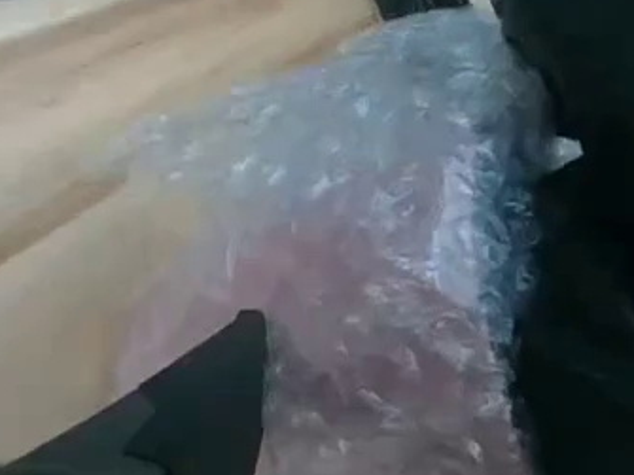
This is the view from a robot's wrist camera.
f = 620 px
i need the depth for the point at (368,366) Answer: 95 mm
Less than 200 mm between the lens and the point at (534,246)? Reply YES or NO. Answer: YES
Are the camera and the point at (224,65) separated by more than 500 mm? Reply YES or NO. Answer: NO
